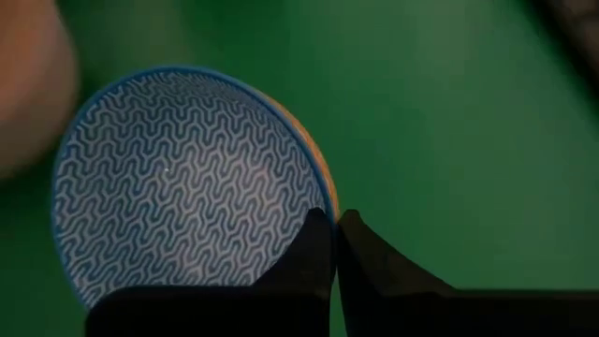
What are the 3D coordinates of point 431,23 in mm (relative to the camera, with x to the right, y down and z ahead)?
(147, -163, 338)

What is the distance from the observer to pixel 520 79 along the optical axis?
0.329m

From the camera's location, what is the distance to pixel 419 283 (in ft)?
0.191

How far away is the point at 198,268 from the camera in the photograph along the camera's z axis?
138mm

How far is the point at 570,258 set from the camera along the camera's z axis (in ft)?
0.892

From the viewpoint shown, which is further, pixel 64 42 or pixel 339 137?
pixel 339 137

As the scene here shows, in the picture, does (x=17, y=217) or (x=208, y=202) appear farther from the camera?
(x=17, y=217)

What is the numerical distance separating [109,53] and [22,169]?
12.1cm

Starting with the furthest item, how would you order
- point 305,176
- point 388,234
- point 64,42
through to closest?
point 388,234, point 64,42, point 305,176

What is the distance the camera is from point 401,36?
327mm

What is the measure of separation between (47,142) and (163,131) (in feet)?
0.439

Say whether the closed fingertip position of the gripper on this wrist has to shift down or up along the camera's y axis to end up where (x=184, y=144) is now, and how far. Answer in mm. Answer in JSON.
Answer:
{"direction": "up", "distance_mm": 30}

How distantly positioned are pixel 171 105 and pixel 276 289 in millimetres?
118

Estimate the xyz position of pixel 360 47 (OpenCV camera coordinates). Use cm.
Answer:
(6.2, -12.7, 31.5)

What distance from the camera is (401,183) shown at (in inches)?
10.76

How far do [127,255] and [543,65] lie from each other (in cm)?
43.6

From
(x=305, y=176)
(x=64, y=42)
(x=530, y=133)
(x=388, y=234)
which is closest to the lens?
(x=305, y=176)

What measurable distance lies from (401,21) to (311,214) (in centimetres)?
31.4

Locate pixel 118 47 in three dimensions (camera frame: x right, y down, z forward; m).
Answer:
(-0.169, -0.113, 0.278)

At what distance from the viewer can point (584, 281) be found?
267mm

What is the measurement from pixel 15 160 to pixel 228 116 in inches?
6.36

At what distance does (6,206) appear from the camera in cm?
22.5

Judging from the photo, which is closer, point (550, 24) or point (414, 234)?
point (414, 234)

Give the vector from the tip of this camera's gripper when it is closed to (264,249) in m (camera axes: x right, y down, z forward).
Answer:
(-0.027, 0.017, 0.025)

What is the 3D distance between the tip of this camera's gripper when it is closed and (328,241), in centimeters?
3.1

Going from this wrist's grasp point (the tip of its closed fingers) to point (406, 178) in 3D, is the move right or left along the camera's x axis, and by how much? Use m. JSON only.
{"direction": "right", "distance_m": 0.085}

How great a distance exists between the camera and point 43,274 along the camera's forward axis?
21.5cm
